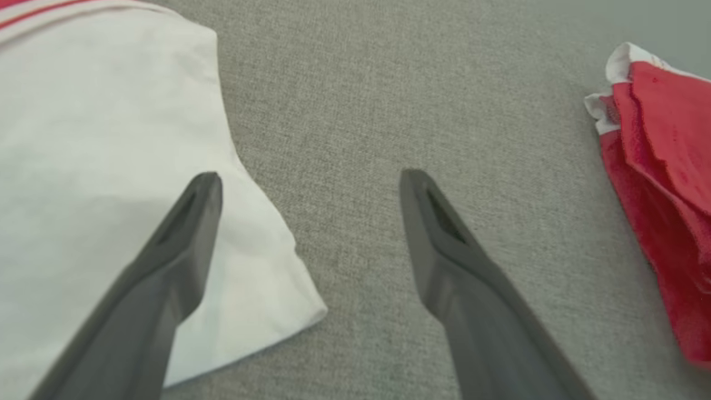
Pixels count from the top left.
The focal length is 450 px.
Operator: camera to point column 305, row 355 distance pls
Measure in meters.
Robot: Close to 0.127 meters.
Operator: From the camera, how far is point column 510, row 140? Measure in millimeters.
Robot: Roughly 206 millimeters from the viewpoint.
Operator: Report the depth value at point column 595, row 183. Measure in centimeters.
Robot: Roughly 21.2 centimeters from the viewpoint.
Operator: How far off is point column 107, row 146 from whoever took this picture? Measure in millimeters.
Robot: The depth is 125 millimeters.
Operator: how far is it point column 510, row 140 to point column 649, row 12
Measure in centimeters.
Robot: About 56.8 centimeters apart.
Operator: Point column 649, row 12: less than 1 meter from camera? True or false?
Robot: True
